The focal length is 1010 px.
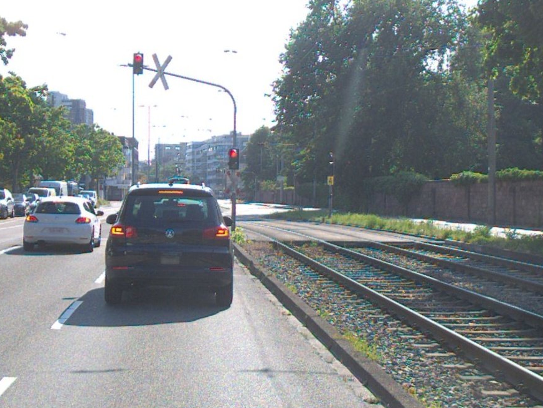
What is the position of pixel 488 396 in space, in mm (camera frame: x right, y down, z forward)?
(1742, 1477, 8234)

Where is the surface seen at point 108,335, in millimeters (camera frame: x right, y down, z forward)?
(-1745, 1346, 10716)

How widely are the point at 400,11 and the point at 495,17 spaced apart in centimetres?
4536

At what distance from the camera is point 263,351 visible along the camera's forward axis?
9.97 metres

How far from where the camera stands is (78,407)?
7.18 metres

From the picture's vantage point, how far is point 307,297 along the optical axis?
1504cm

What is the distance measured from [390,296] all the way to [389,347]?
18.9ft

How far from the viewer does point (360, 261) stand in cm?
2428

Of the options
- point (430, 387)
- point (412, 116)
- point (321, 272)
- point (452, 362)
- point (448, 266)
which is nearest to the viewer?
point (430, 387)

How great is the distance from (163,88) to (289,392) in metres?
29.6

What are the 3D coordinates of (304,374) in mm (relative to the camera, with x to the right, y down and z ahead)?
(284, 1397, 8744)

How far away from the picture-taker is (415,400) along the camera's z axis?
7.37m

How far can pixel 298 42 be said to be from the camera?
78959 millimetres

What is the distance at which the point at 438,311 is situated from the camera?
14210mm

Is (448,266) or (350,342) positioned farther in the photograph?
(448,266)

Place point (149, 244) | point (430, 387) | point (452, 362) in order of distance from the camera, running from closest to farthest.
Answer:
point (430, 387) < point (452, 362) < point (149, 244)

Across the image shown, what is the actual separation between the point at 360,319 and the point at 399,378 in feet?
14.5

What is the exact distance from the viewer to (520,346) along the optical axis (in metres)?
11.0

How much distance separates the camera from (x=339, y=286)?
17449 mm

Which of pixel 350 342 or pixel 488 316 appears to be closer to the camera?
pixel 350 342

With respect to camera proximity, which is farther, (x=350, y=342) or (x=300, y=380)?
(x=350, y=342)

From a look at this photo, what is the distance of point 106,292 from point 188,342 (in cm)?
535

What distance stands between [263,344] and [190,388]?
262 centimetres
